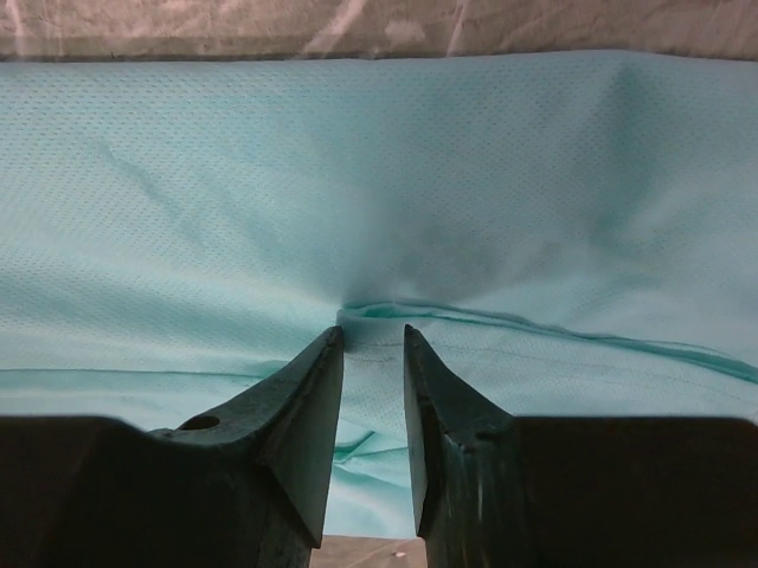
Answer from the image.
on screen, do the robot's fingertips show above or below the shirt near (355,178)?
below
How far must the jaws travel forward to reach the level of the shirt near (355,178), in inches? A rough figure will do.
1 inch
